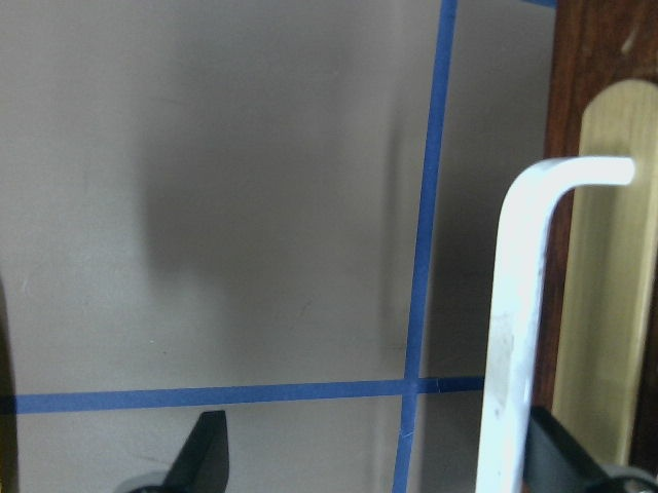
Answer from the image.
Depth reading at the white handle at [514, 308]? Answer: 5.2 inches
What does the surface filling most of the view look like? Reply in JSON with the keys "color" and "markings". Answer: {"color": "grey", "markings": "blue lines"}
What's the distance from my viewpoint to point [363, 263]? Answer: 10.9 inches
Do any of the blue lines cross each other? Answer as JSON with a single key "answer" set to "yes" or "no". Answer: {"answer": "yes"}
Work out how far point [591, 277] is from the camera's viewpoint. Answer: 5.6 inches
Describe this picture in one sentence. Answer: A white, bent bar like a handle stands out on the right beside a dark brown and tan piece, with a grey surface crossed by blue lines behind it and dark gripper parts along the bottom edge.
